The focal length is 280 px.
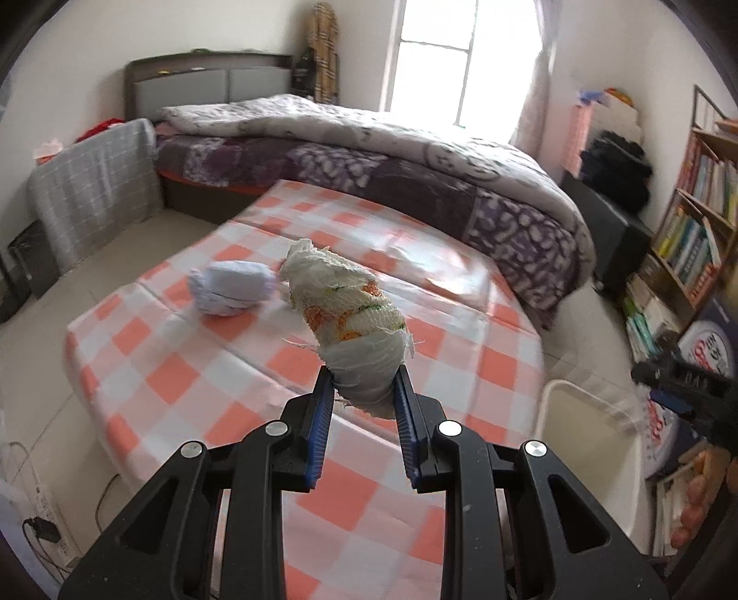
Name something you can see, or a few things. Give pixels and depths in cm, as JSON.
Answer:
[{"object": "checked counter", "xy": [193, 369], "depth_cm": 28.8}]

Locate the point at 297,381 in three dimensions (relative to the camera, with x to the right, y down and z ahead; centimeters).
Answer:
(-7.3, 8.3, 30.1)

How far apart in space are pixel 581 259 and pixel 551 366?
1.053 feet

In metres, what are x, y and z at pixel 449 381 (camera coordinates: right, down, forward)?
(0.103, 0.090, 0.322)

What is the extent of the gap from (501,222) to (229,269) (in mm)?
559

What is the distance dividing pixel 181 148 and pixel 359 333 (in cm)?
131.2

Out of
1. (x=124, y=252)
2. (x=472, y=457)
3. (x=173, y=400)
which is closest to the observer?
(x=472, y=457)

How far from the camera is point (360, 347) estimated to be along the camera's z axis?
104mm

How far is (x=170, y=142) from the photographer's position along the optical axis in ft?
3.075

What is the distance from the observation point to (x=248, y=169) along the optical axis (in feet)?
2.569

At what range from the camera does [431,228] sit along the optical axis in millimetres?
610

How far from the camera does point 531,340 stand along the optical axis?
0.386 metres

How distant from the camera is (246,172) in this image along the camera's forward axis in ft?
2.590

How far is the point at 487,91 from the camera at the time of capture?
6.004 ft

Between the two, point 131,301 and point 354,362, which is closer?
point 354,362

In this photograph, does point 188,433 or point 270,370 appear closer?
point 188,433

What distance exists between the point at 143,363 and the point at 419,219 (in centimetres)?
61.0

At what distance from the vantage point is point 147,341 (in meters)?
0.302
